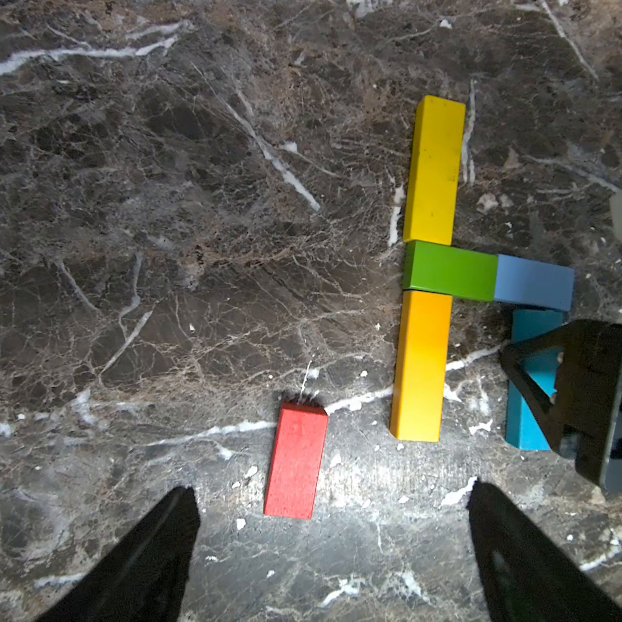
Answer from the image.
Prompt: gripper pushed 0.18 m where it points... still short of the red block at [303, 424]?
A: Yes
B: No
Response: B: No

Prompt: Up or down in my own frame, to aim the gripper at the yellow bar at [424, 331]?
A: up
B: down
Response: B: down

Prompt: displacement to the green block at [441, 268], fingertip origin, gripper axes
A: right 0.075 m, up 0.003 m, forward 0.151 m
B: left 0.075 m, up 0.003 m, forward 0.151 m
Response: A: right 0.075 m, up 0.003 m, forward 0.151 m

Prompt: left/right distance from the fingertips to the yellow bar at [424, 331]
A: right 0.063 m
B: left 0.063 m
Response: A: right 0.063 m

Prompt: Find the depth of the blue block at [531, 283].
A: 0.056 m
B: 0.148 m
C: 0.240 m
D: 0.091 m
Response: C: 0.240 m

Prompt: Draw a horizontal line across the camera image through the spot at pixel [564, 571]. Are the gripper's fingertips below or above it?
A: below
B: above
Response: B: above

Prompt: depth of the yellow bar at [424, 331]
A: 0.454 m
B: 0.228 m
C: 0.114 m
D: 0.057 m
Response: B: 0.228 m

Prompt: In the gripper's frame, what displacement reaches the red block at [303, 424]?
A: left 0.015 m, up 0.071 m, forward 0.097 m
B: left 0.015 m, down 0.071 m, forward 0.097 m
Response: B: left 0.015 m, down 0.071 m, forward 0.097 m

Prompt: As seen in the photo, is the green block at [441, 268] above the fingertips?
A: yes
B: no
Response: A: yes

